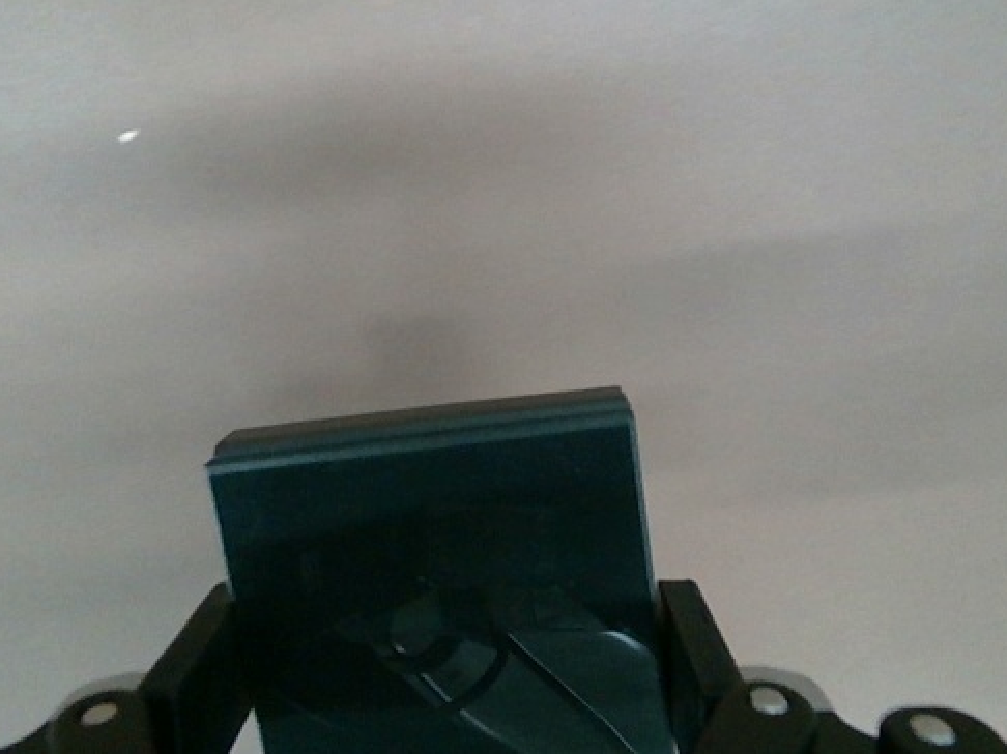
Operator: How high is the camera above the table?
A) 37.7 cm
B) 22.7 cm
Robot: B)
